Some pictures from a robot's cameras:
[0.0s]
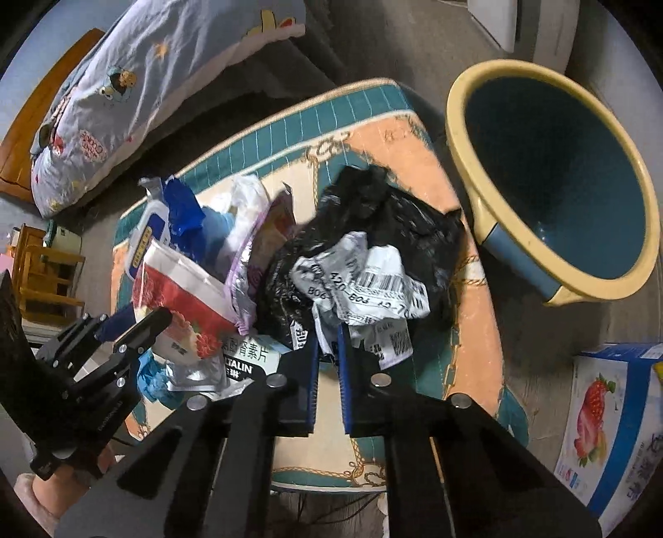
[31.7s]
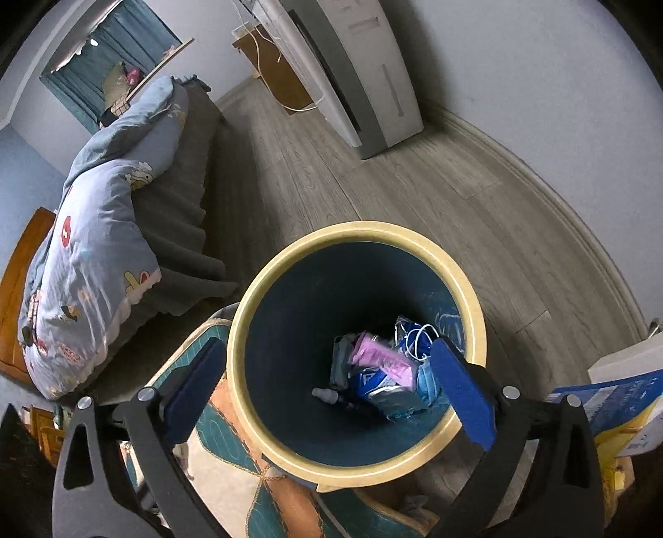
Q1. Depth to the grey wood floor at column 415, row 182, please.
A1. 59.2 centimeters

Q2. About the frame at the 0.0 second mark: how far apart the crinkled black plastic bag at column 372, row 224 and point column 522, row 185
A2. 34.5 centimeters

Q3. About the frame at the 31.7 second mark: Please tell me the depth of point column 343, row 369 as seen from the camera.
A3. 39.5 centimeters

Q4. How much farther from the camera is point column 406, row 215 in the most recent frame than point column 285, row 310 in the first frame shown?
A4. 43.3 centimeters

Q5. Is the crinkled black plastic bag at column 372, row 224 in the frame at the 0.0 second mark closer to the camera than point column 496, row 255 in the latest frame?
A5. yes

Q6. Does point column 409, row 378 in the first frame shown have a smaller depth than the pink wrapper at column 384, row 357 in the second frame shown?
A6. yes

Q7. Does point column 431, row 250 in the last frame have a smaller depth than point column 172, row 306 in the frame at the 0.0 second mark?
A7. no

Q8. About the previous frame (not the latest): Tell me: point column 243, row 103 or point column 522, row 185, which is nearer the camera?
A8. point column 522, row 185

